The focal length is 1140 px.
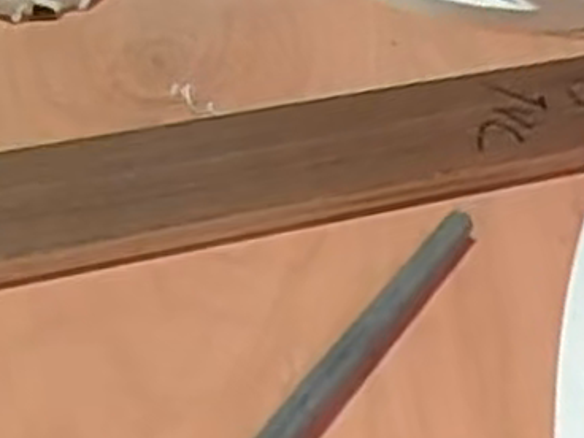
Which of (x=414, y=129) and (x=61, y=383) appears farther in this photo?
(x=414, y=129)

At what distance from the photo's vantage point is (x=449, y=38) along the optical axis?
2.883ft

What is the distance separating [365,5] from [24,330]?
0.440 metres

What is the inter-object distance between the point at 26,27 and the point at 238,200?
0.843ft

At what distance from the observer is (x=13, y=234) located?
2.135ft

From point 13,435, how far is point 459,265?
28.6 cm

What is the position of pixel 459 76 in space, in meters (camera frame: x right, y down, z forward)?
(0.121, -0.103, 0.833)

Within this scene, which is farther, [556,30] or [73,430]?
[556,30]

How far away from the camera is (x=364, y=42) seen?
34.91 inches

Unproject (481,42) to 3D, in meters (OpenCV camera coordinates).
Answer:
(0.145, -0.136, 0.886)

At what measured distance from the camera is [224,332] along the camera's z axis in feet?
2.155

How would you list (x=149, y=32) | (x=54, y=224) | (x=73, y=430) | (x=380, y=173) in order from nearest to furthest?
1. (x=73, y=430)
2. (x=54, y=224)
3. (x=380, y=173)
4. (x=149, y=32)

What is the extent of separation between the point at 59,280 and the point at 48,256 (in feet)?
0.051

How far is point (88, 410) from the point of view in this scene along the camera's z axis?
1.959 feet

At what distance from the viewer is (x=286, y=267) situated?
699 mm

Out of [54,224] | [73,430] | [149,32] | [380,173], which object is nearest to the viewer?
[73,430]

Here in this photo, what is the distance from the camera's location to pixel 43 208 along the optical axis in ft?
2.198

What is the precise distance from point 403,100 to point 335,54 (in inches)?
3.38

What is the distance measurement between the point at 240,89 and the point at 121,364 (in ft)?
0.839

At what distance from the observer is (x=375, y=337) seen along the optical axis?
627 mm

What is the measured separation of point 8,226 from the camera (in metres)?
0.654

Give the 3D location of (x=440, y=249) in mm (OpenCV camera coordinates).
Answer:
(88, 18, 693)
